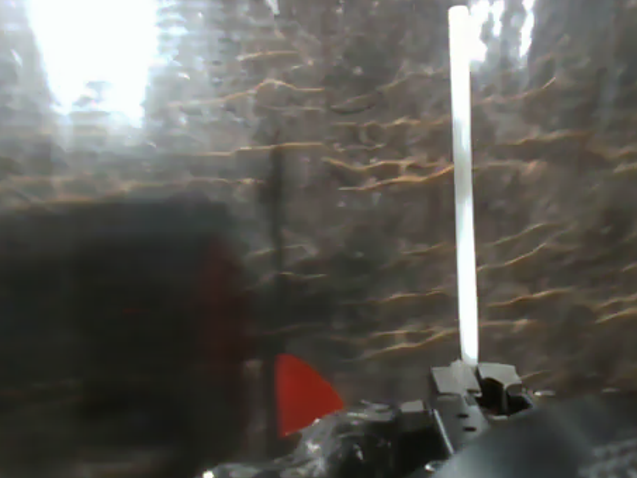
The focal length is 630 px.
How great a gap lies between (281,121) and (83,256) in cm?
17.1

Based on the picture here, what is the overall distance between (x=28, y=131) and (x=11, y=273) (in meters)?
0.09

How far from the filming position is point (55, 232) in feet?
1.42

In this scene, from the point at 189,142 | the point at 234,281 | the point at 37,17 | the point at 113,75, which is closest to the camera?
the point at 37,17

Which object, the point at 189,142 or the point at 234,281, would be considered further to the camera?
the point at 234,281

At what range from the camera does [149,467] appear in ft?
1.65

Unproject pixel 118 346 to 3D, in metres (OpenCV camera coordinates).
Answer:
(-0.143, 0.077, 0.470)

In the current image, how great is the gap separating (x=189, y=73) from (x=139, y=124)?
4.9 centimetres

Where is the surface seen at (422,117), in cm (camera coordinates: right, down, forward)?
(8.9, -10.4, 54.1)

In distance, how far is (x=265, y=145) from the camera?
485mm

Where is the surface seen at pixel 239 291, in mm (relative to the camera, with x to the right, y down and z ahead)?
(-61, 41, 503)

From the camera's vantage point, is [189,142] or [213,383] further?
[213,383]

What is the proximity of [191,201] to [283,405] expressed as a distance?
19.3cm

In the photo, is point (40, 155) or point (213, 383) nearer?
point (40, 155)

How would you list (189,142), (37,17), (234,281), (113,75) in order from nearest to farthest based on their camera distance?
(37,17) → (113,75) → (189,142) → (234,281)

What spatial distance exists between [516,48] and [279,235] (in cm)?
25.2

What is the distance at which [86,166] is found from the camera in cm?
43.3

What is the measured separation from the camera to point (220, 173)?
1.559 feet

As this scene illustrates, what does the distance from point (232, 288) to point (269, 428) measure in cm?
13.1

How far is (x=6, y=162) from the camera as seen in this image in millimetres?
412

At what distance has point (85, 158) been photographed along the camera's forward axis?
432 mm

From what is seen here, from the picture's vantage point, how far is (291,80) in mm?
483

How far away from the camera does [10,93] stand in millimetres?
404
